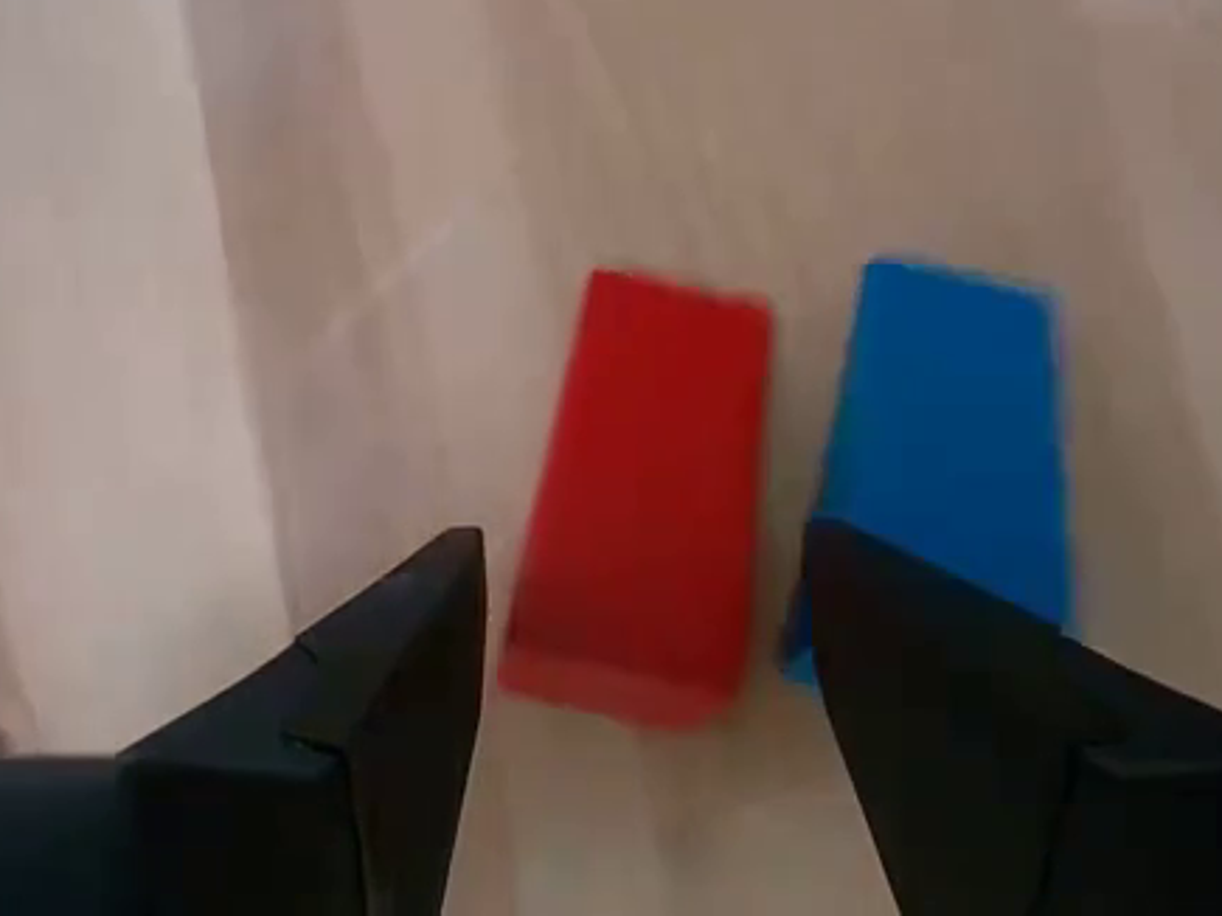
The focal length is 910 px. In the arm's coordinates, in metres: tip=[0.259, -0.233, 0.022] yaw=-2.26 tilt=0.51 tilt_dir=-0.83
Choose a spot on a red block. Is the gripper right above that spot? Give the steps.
Red block: at (644, 501)
Spot straight below the gripper: (624, 578)
Offset right in the image ~ 0.003 m
Offset up in the image ~ 0.010 m
Image right, in the arm's axes = (cos(yaw), sin(yaw)) = (cos(-2.26), sin(-2.26)) = (-0.636, -0.772)
Image up, in the arm's axes = (-sin(yaw), cos(yaw)) = (0.772, -0.636)
Move = offset right * image right + offset up * image up = 0.003 * (-0.636, -0.772) + 0.010 * (0.772, -0.636) = (0.006, -0.009) m
Goal = tip + move = (0.259, -0.233) + (0.006, -0.009) = (0.265, -0.242) m
Length of the move = sqrt(0.006**2 + (-0.009)**2) = 0.011 m
Lined up (within 0.02 m)? 0.011 < 0.02, so yes
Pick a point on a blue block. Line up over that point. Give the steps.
Blue block: at (936, 462)
Spot straight below the gripper: (624, 578)
Offset right in the image ~ 0.042 m
Offset up in the image ~ 0.015 m
Image right, in the arm's axes = (cos(yaw), sin(yaw)) = (cos(-2.26), sin(-2.26)) = (-0.636, -0.772)
Image up, in the arm's axes = (-sin(yaw), cos(yaw)) = (0.772, -0.636)
Move = offset right * image right + offset up * image up = 0.042 * (-0.636, -0.772) + 0.015 * (0.772, -0.636) = (-0.015, -0.042) m
Goal = tip + move = (0.259, -0.233) + (-0.015, -0.042) = (0.244, -0.275) m
Length of the move = sqrt((-0.015)**2 + (-0.042)**2) = 0.045 m
Lined up before moving (within 0.02 m)? 0.045 >= 0.02, so no
